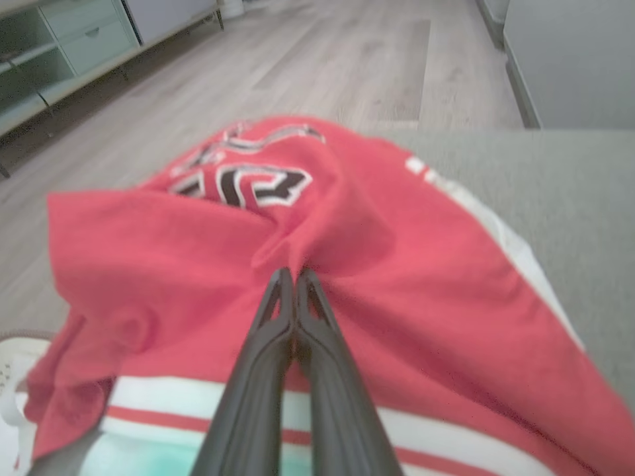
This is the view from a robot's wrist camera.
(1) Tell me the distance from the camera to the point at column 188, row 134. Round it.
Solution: Approx. 121 centimetres.
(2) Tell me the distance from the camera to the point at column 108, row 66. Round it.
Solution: Approx. 151 centimetres.
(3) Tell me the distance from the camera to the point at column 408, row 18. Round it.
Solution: Approx. 192 centimetres.
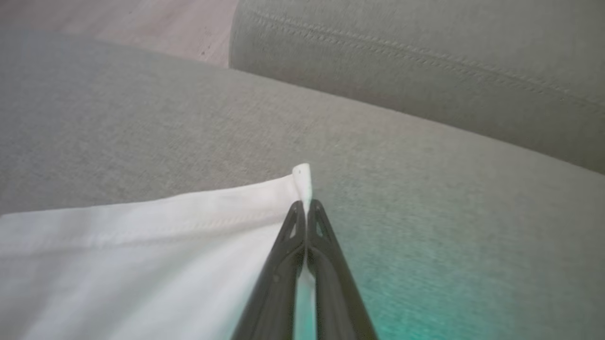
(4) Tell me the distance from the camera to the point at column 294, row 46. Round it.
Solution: Approx. 24 centimetres.
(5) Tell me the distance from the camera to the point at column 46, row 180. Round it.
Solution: Approx. 11 centimetres.
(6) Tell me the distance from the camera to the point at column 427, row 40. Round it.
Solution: Approx. 22 centimetres.
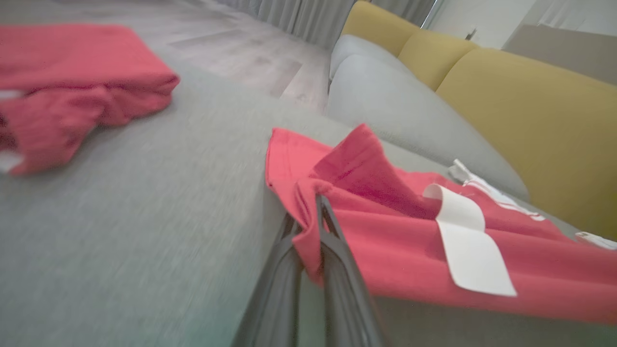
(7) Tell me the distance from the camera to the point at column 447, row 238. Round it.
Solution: Approx. 15 centimetres.
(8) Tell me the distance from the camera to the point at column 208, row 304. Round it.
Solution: Approx. 12 centimetres.
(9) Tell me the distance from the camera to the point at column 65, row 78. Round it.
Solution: Approx. 15 centimetres.
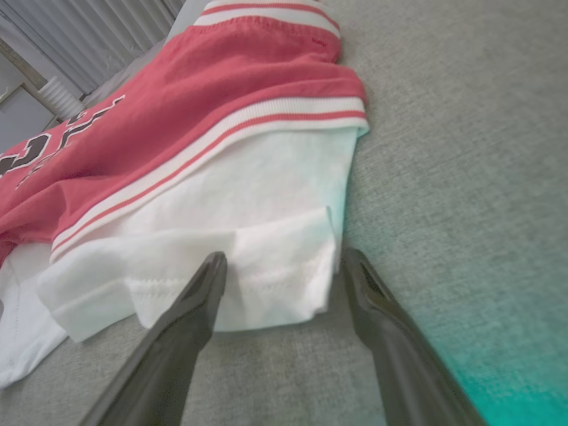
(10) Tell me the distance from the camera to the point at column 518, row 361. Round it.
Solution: Approx. 7 centimetres.
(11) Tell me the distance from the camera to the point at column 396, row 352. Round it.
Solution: Approx. 7 centimetres.
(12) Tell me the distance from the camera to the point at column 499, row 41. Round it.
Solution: Approx. 12 centimetres.
